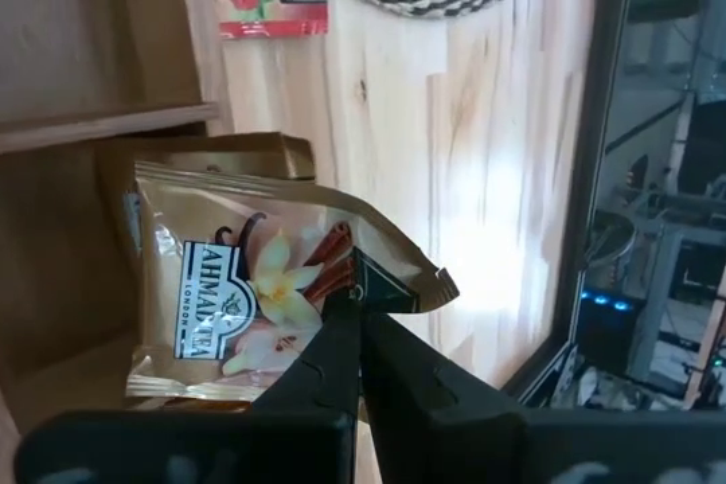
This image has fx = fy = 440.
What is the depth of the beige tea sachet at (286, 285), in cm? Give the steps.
Physical span ≈ 8.1 cm
Opposite edges: (142, 279), (457, 293)
Span in the image = √((457 - 142)² + (293 - 279)²) = 315 px
Distance = focal length · physical span / span in the image = 440 · 8.1 / 315 = 11.3 cm
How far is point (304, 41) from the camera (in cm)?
18.3
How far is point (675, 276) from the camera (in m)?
2.93
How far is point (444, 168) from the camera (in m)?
0.28
